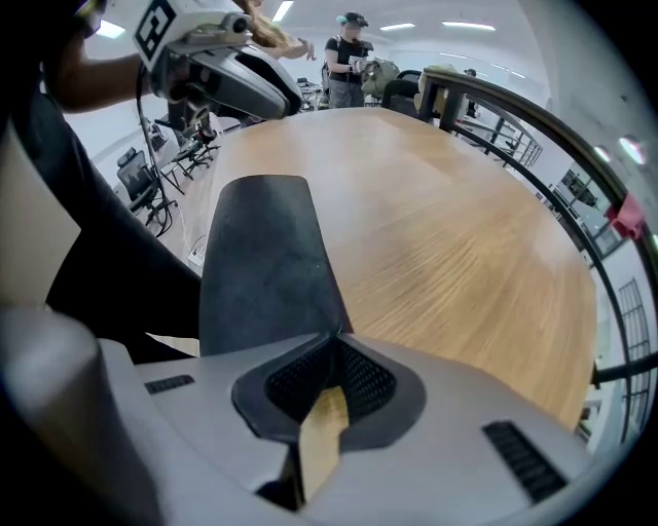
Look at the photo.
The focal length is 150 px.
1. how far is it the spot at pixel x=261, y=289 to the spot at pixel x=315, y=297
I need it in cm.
4.6 cm
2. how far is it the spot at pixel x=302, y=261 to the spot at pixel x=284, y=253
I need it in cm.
1.9 cm
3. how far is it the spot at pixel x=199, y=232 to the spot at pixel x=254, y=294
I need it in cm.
169.0 cm
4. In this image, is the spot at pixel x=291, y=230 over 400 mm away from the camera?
Nope
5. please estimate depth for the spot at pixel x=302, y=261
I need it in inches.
5.5 in
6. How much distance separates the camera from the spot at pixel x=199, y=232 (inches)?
49.4 in
